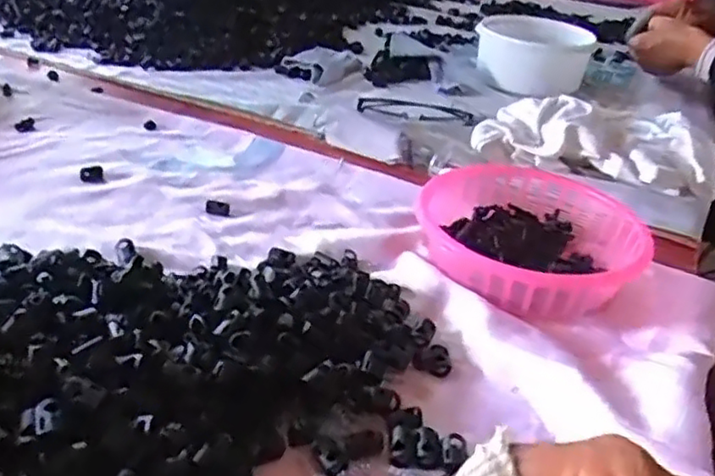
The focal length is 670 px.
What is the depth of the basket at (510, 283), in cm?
52.9
